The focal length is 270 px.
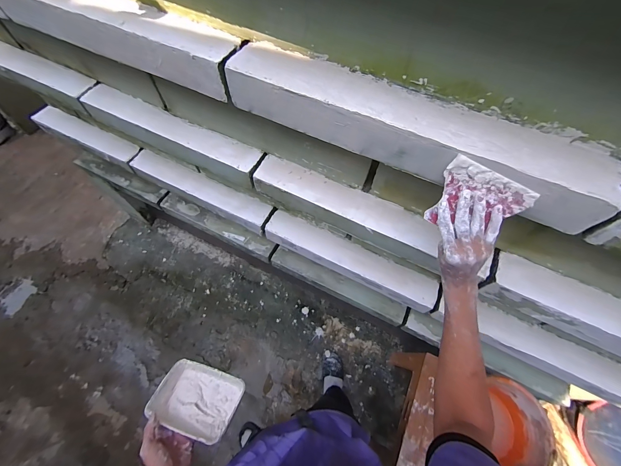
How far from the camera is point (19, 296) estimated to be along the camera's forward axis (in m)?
1.498

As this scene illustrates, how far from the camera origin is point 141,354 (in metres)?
1.396

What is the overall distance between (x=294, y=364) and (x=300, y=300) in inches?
13.33

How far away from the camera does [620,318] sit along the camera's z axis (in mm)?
546

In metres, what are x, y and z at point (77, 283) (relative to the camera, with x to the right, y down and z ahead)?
(-1.350, 0.291, 1.579)

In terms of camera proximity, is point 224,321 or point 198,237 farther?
point 198,237

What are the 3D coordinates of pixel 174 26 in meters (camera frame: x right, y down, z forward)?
(-0.247, -0.375, 0.495)

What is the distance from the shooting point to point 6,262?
61.94 inches

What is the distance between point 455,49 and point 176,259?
1700 mm

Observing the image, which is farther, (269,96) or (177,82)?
(177,82)

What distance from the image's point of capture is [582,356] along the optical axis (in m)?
0.776

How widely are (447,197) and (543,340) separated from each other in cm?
70.8

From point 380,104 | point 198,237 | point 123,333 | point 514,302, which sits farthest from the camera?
point 198,237

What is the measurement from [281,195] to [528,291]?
0.598 metres

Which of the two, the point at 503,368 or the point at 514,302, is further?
the point at 503,368

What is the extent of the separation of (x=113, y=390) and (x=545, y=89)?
183.1cm

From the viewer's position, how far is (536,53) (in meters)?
0.329

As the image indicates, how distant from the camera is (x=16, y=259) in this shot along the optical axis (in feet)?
5.183

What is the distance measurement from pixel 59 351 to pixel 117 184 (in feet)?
2.946

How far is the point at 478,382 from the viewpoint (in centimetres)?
40.8

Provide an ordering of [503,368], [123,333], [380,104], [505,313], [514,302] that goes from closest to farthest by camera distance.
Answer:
1. [380,104]
2. [514,302]
3. [505,313]
4. [503,368]
5. [123,333]

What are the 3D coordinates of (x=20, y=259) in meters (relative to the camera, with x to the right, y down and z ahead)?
(-1.689, 0.153, 1.586)

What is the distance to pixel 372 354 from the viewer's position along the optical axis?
146.0cm
